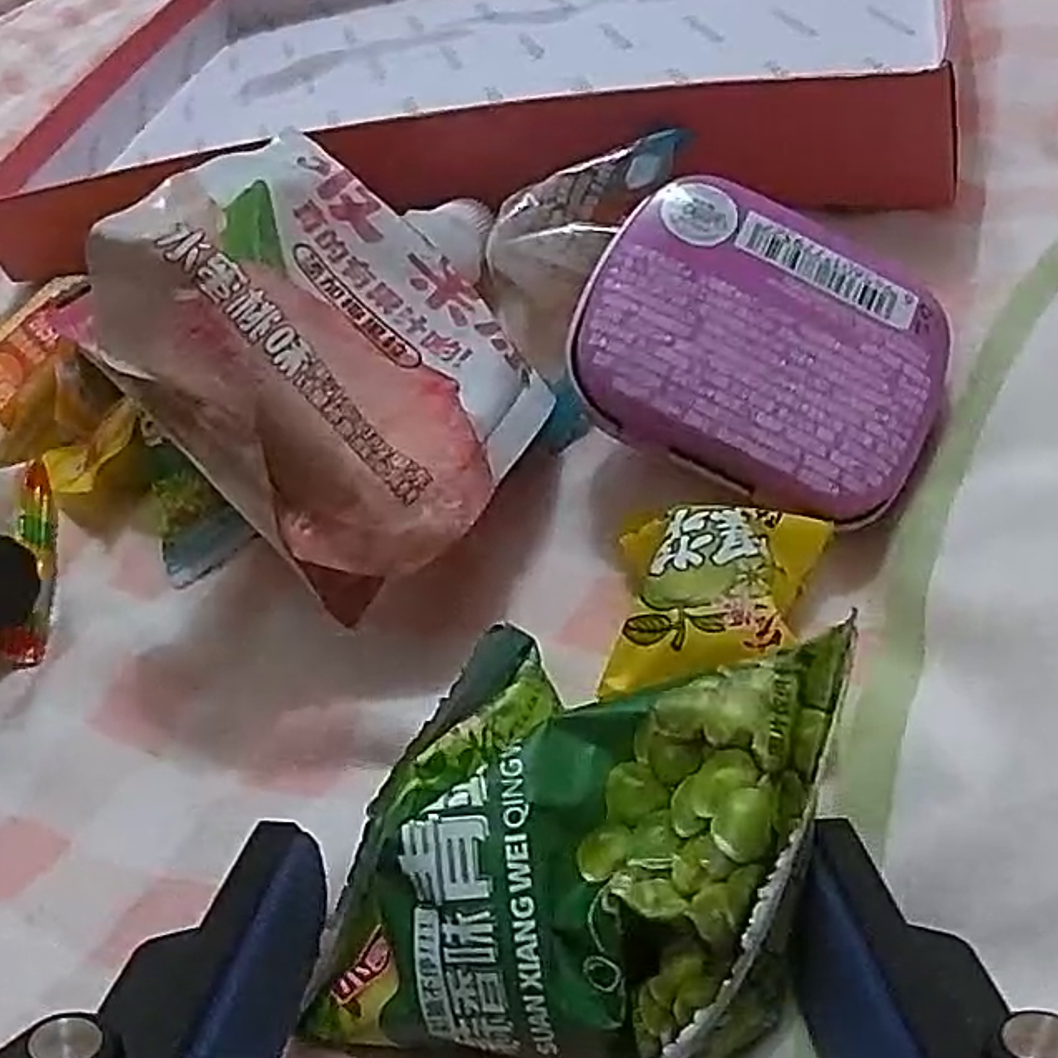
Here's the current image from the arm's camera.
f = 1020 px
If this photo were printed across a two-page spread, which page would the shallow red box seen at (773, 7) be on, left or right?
Right.
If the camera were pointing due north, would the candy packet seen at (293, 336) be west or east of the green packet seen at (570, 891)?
West.
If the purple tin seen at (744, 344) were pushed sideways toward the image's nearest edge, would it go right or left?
Right.
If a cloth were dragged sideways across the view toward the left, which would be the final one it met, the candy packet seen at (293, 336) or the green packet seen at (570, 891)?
The candy packet.
